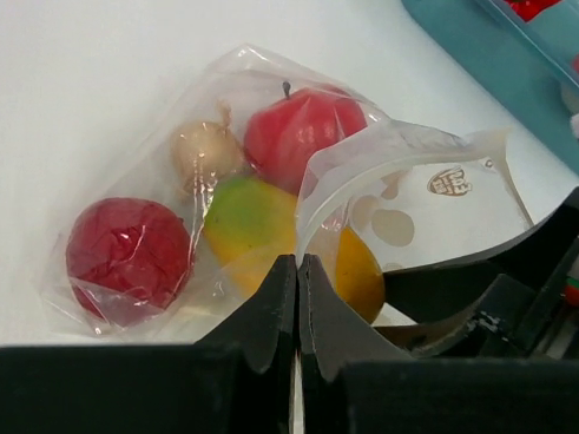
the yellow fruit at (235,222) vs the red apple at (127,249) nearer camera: The red apple
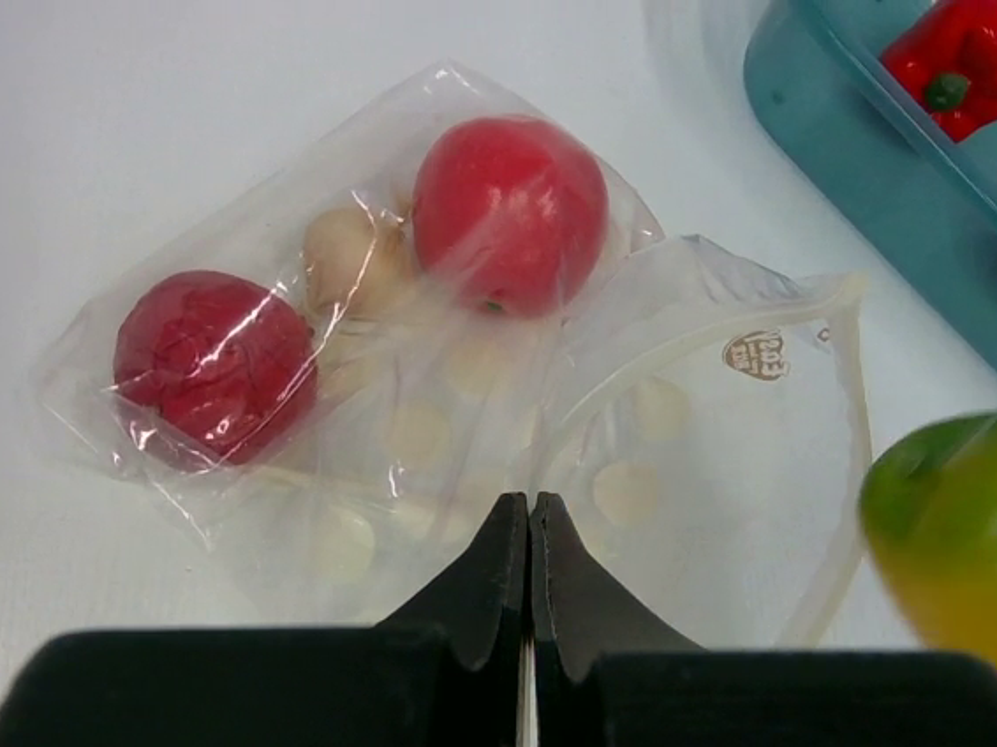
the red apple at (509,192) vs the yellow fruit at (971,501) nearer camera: The yellow fruit
